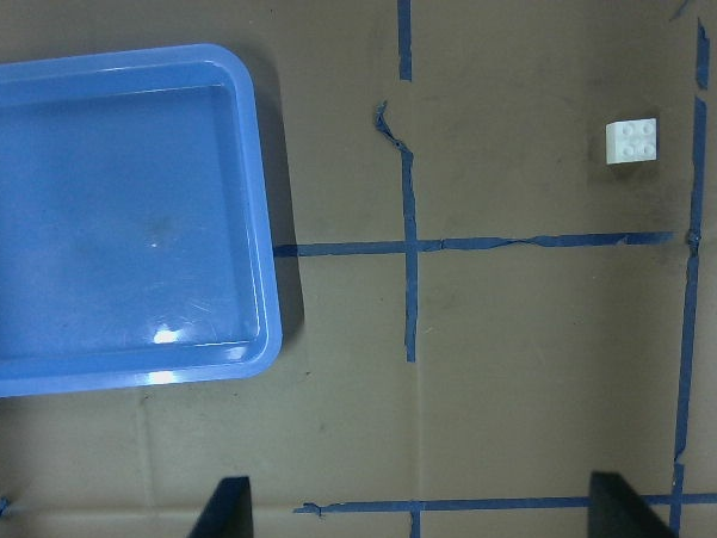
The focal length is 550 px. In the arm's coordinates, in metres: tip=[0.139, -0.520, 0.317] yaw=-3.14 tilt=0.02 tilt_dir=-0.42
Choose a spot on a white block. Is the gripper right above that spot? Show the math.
White block: at (631, 140)
Going straight down, the gripper lands at: (397, 315)
Error right in the image: about 0.185 m
Error up in the image: about 0.139 m
Image right, in the arm's axes = (cos(yaw), sin(yaw)) = (cos(-3.14), sin(-3.14)) = (-1.000, -0.002)
Image up, in the arm's axes = (-sin(yaw), cos(yaw)) = (0.002, -1.000)
Move = error right * image right + error up * image up = 0.185 * (-1.000, -0.002) + 0.139 * (0.002, -1.000) = (-0.185, -0.139) m
New position = tip + move = (0.139, -0.520) + (-0.185, -0.139) = (-0.046, -0.659) m
Distance to move = sqrt((-0.185)^2 + (-0.139)^2) = 0.231 m
Lined up (within 0.02 m)? 0.231 >= 0.02, so no
